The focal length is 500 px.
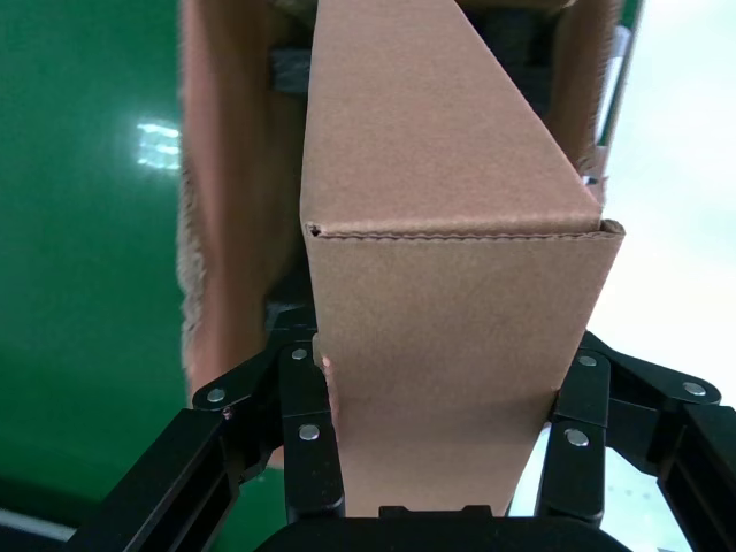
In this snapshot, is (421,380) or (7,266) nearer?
(421,380)

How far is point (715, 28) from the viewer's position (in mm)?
473

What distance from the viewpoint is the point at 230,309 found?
47.4 cm

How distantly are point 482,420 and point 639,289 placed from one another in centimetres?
49.7

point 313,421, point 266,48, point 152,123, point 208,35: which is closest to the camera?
point 313,421

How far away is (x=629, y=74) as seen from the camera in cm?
49.4

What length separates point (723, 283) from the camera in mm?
524

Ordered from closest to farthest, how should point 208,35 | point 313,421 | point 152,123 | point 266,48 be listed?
1. point 313,421
2. point 208,35
3. point 266,48
4. point 152,123

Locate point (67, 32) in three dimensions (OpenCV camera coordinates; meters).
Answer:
(-0.350, -0.283, 0.580)

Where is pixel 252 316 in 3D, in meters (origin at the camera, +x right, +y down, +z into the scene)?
(-0.124, 0.044, 0.538)

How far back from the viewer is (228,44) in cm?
38.5

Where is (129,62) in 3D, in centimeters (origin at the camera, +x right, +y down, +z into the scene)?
(-27.6, -24.7, 57.7)

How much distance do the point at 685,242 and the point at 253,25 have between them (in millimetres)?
475

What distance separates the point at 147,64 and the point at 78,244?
246mm

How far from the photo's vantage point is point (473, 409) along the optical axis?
0.118 m

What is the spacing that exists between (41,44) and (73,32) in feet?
0.146

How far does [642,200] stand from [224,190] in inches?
16.46

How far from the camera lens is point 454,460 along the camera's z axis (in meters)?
0.134

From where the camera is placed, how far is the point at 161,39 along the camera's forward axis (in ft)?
1.850

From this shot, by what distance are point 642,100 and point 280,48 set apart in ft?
1.179

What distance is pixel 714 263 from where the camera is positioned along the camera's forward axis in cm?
52.2

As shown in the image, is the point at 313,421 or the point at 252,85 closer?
the point at 313,421
